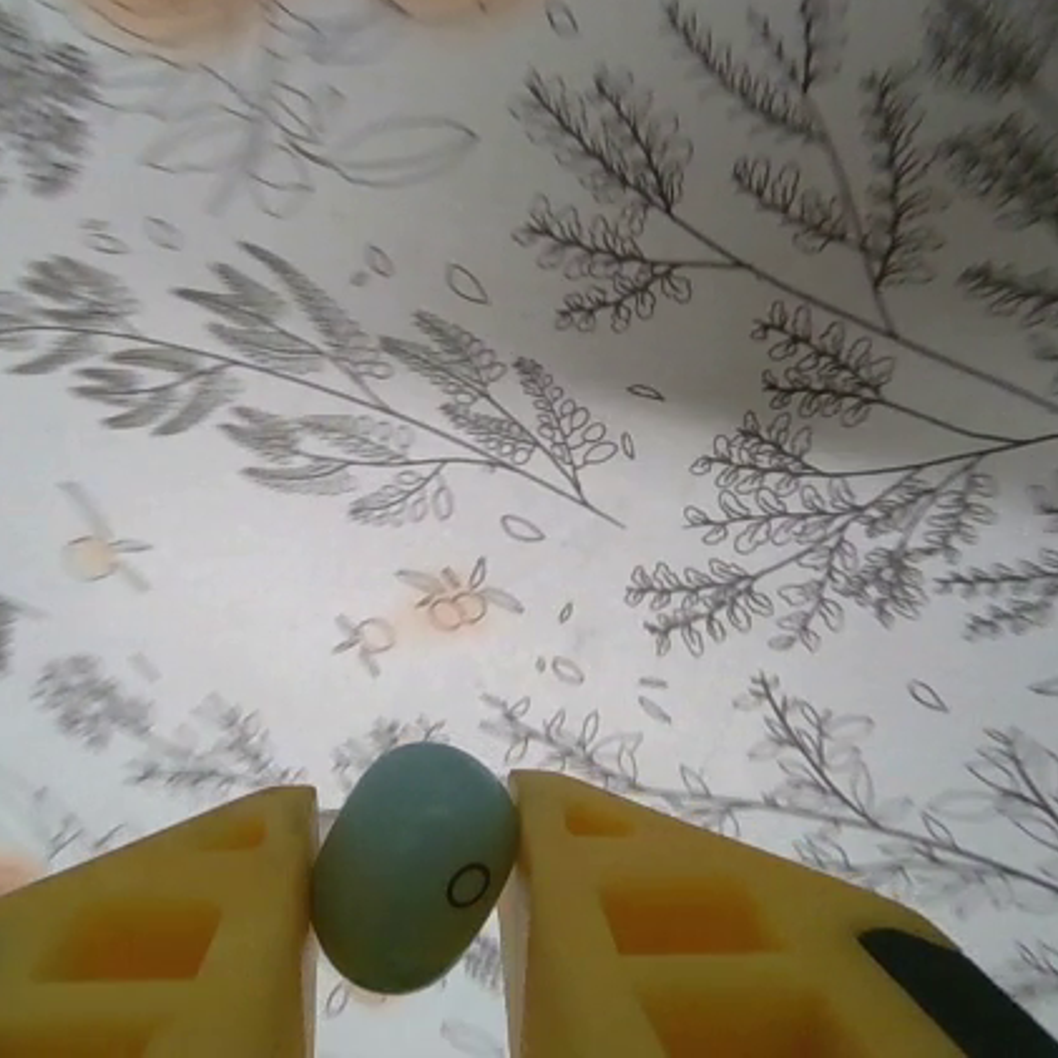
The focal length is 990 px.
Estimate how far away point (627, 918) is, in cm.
7.1
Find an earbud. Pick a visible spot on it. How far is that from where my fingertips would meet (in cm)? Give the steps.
Where the fingertips would meet: pixel (409, 827), depth: about 9.3 cm
Earbud: pixel (413, 888), depth: about 8.0 cm
Forward = object depth - fingertip depth = 8.0 - 9.3 = -1.3 cm
Right of the fingertips: about 0.0 cm
Down from the fingertips: about 0.0 cm
Distance = sqrt(forward^2 + right^2 + down^2) = sqrt((-1.3)^2 + 0.0^2 + 0.0^2) = 1.3 cm
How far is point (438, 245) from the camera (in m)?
0.14
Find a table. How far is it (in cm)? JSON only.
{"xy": [343, 430], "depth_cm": 15.1}
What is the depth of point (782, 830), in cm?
14.8
